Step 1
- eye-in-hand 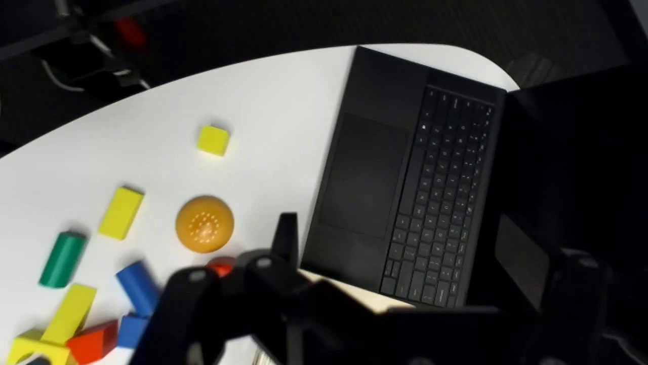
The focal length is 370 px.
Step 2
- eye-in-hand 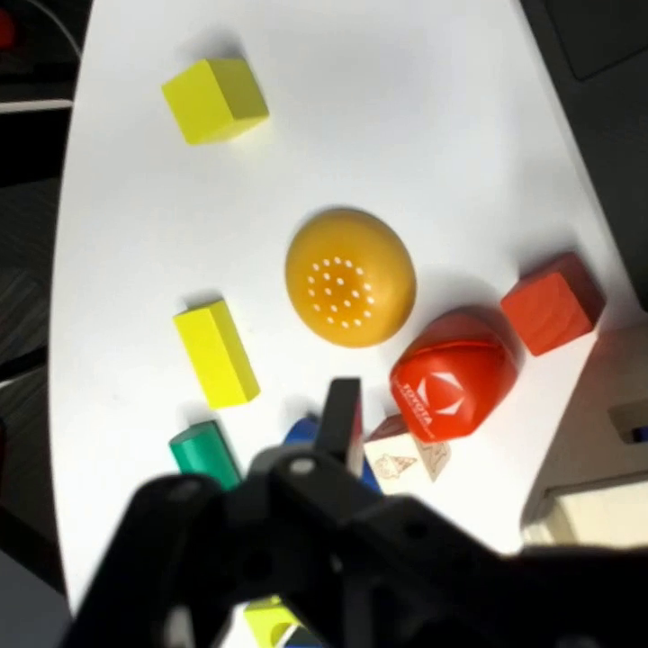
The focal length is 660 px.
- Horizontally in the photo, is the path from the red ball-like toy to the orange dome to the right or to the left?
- left
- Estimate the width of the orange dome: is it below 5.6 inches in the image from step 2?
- yes
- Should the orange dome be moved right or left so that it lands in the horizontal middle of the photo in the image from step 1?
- right
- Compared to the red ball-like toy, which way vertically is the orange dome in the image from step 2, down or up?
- up
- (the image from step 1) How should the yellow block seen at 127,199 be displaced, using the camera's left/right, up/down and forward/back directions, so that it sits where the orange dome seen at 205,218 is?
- right by 3.7 inches, down by 0.9 inches and forward by 0.1 inches
